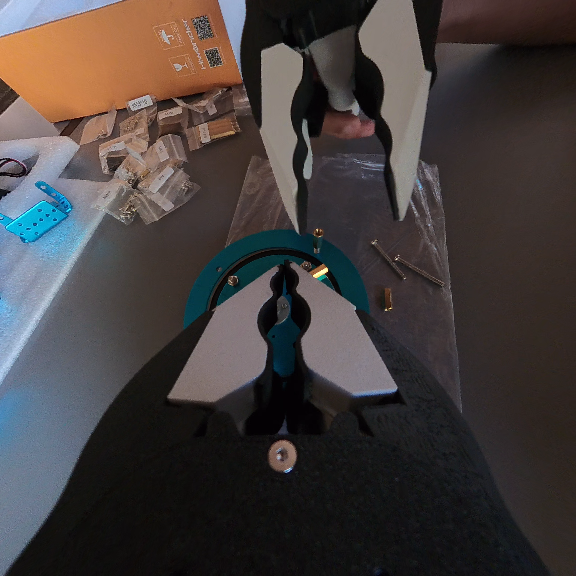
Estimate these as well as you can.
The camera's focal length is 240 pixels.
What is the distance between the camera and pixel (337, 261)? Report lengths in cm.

Close to 16.1cm.

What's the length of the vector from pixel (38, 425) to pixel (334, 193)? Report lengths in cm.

approx 29.1cm

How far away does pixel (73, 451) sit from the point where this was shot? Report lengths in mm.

Close to 166mm.

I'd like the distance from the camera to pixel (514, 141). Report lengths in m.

Depth: 0.203m.

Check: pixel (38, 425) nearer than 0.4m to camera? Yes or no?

yes

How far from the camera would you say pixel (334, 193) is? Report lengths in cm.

Looks like 21.3cm.

